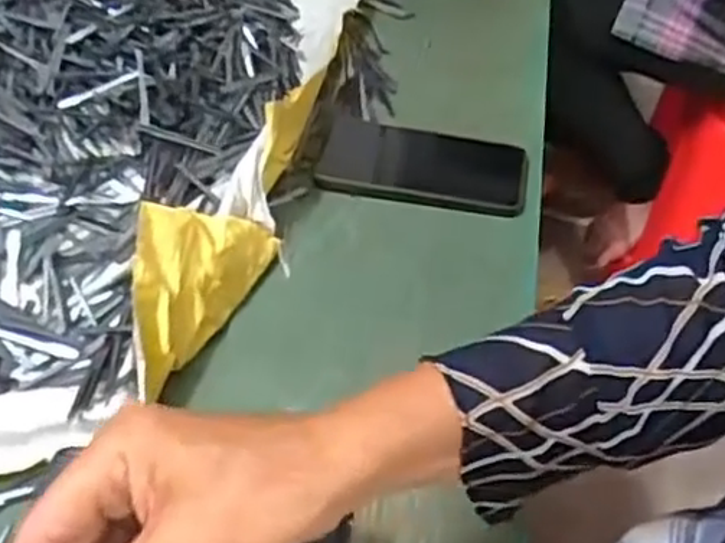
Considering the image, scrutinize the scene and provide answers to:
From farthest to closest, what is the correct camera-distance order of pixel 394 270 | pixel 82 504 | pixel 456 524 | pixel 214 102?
1. pixel 214 102
2. pixel 394 270
3. pixel 456 524
4. pixel 82 504

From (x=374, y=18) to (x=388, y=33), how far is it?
0.03 m

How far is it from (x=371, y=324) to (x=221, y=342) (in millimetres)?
100

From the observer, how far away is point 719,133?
3.379ft

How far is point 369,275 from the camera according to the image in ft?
2.03

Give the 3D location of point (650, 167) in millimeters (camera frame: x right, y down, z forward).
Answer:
(479, -173, 1368)

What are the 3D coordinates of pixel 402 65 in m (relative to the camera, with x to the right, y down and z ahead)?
(0.039, -0.195, 0.788)

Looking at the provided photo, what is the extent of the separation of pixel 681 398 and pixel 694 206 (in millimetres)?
811

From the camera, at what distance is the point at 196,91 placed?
0.70 meters

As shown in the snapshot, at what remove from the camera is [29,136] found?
0.67m

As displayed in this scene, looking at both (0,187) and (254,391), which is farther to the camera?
(0,187)

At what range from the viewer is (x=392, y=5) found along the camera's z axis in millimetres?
860

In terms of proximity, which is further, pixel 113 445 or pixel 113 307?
pixel 113 307

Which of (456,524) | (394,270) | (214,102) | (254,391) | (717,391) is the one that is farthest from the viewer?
(214,102)

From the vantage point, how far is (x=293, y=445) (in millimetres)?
313

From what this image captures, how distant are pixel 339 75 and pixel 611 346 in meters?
0.47

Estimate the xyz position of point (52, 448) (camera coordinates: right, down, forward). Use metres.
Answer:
(-0.172, 0.097, 0.508)

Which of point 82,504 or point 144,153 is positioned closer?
point 82,504

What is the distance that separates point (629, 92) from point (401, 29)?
52.6cm

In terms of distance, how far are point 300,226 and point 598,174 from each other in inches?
35.50

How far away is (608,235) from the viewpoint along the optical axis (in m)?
1.25

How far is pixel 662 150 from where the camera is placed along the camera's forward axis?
132.7 cm

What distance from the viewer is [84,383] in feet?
1.77
